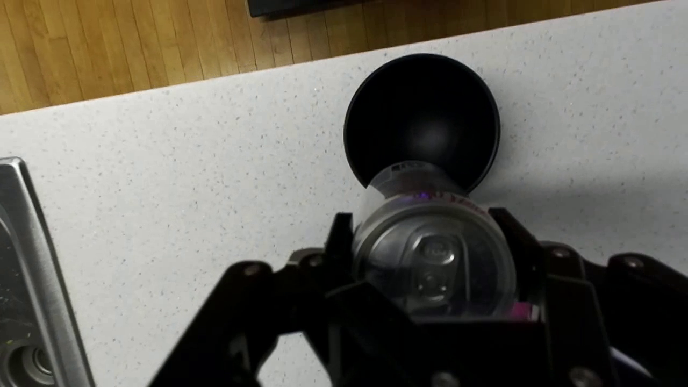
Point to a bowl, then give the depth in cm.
(419, 108), 35.1 cm

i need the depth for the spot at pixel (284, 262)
40.3 cm

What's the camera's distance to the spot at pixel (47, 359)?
44.1 cm

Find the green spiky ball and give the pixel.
not in this picture

